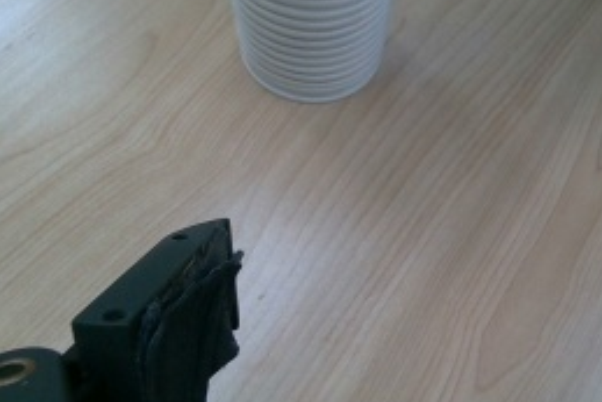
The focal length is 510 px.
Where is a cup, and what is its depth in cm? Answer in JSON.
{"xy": [312, 8], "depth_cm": 19.5}
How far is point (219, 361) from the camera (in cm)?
8.6
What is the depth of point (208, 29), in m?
0.26
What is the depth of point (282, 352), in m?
0.20
